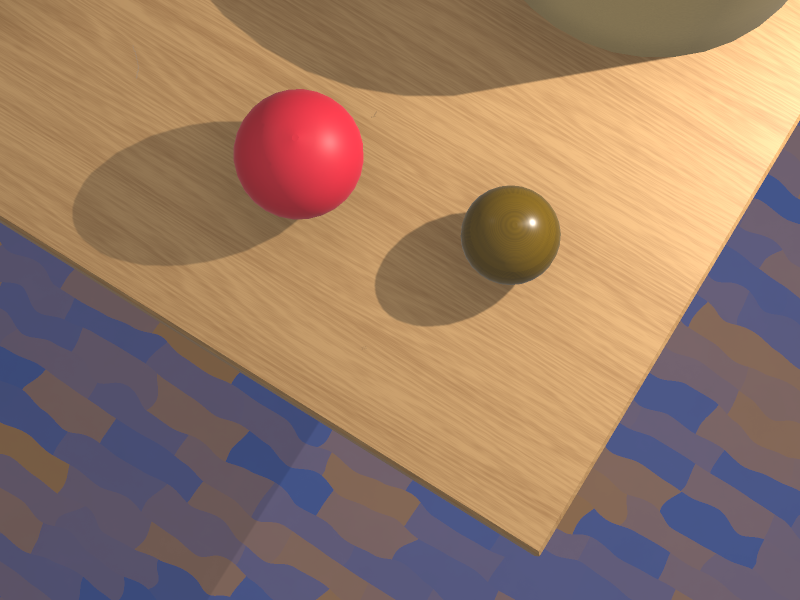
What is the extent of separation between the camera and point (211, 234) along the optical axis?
0.806m

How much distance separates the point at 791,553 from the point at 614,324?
85.5cm

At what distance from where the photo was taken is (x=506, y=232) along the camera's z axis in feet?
2.483

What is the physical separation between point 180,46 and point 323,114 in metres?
0.114

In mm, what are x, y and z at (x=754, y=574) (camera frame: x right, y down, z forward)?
(365, 283, 1563)

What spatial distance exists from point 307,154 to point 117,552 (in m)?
0.910

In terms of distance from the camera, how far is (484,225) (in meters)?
0.762

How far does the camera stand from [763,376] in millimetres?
1595

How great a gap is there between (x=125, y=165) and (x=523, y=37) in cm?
22.6

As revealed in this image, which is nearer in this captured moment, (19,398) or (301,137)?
(301,137)

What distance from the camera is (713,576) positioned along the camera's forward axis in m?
1.562

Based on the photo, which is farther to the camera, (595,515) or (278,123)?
(595,515)

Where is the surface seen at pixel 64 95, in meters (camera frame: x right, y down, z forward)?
(-0.181, -0.110, 0.817)

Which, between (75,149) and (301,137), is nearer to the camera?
(301,137)

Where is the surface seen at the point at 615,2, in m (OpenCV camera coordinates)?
(0.107, -0.147, 0.752)

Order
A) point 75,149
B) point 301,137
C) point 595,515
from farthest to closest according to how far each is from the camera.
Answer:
point 595,515 > point 75,149 > point 301,137

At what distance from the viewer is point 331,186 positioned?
0.758 m

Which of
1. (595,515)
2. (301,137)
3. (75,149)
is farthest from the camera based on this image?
(595,515)

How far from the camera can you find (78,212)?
0.807 meters

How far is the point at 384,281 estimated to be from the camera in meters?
0.804

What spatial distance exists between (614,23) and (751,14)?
70 millimetres

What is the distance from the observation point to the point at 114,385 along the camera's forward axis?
1.585m

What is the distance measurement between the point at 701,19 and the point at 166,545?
97.3 centimetres
